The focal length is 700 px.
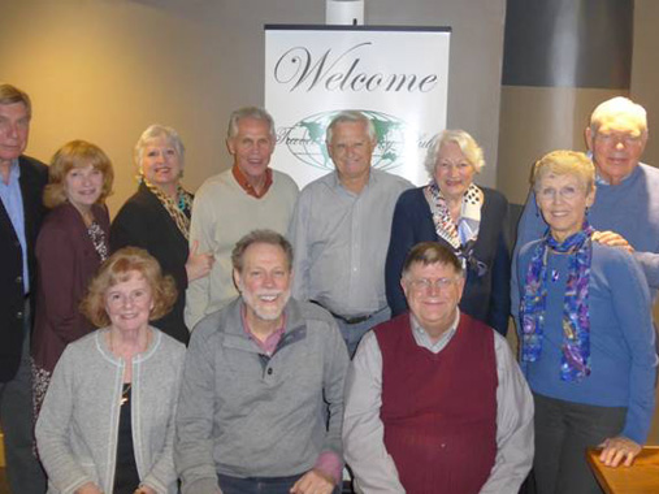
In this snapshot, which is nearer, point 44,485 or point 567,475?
point 567,475

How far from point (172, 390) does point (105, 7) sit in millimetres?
2351

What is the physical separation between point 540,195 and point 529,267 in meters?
0.25

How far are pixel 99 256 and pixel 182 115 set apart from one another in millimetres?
1251

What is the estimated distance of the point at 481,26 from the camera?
142 inches

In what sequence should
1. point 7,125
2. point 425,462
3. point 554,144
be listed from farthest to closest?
1. point 554,144
2. point 7,125
3. point 425,462

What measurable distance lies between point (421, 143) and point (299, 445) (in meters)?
1.89

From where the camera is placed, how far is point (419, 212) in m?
2.77

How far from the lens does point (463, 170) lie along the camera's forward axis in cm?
277

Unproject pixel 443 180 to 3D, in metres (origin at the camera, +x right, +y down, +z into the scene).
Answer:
(0.46, -0.27, 2.79)

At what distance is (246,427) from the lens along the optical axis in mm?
2181

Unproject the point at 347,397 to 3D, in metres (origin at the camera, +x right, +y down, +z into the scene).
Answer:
(0.06, 0.48, 2.22)

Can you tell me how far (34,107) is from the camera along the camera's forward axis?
3774 mm

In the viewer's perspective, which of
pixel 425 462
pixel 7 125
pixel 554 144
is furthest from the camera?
pixel 554 144

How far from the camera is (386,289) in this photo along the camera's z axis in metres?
2.85

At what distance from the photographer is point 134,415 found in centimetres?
219

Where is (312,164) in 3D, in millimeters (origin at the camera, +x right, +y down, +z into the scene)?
(-89, -434, 3655)

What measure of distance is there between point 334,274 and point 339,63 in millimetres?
1230

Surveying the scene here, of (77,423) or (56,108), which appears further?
(56,108)

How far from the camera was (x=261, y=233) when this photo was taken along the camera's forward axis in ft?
7.41

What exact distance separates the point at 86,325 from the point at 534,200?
69.7 inches

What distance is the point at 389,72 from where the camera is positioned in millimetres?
3534

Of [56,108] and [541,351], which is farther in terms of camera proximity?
[56,108]
